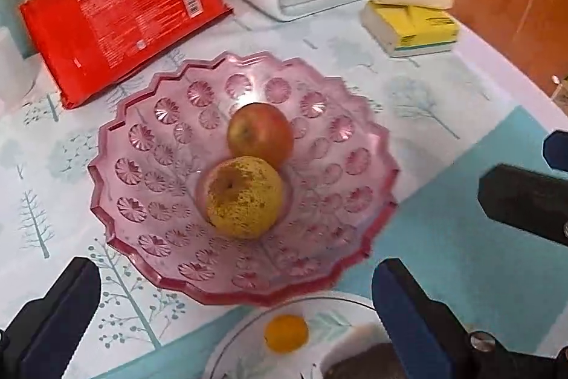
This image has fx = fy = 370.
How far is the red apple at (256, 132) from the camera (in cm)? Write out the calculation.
Actual size ~ 6.7 cm
Edge pixels: (229, 124), (294, 143)
Size in pixels = sqrt((294 - 229)**2 + (143 - 124)**2) = 68 px
Depth = focal length * actual size / size in pixels = 370 * 6.7 / 68 = 36.5 cm
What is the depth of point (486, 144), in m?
0.404
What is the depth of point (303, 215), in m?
0.349
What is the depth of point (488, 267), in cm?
31.0
